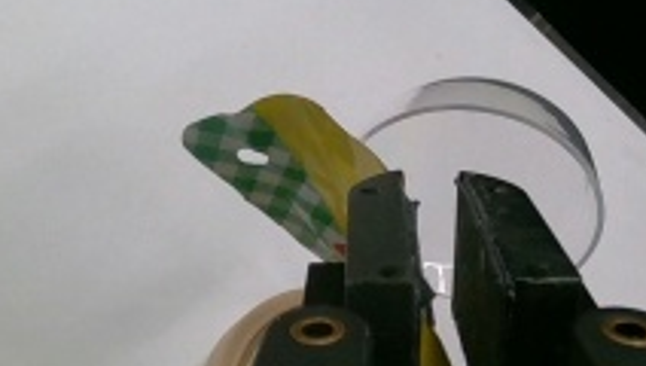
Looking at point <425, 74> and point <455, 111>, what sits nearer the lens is point <455, 111>.
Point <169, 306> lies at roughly 0.299 m from the camera.
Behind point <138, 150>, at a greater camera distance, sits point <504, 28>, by 0.153 m.
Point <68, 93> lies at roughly 0.330 m from the camera.
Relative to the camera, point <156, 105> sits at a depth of 0.345 m.
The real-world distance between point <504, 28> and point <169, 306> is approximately 0.319 m.
